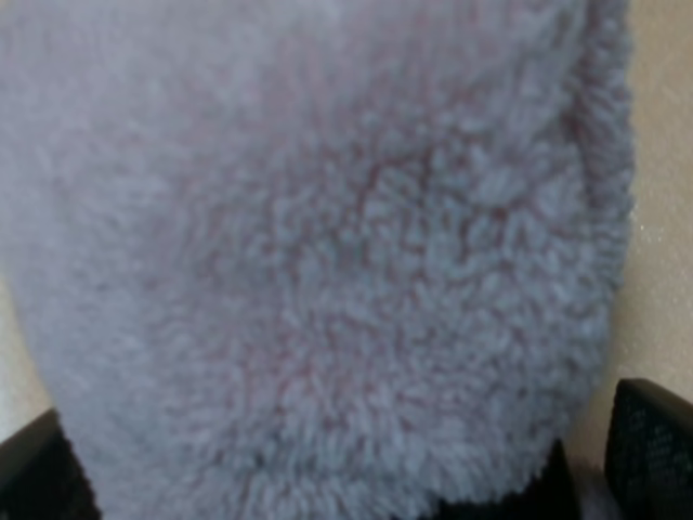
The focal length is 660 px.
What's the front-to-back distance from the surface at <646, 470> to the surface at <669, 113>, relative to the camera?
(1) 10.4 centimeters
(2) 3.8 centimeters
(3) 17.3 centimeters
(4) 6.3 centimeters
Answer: 2
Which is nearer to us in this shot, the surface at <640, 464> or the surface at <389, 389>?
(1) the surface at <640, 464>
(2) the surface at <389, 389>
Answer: 2
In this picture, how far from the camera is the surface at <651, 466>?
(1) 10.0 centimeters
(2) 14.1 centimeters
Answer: 1
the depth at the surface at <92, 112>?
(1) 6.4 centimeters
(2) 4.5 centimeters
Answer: 1
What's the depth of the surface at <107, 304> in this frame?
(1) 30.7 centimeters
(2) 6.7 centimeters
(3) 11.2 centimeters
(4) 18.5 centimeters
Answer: 2
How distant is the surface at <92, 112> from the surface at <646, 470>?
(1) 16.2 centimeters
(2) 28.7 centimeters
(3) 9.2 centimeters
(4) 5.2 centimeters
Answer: 3
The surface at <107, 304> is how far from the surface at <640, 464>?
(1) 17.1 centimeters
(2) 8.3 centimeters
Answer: 2
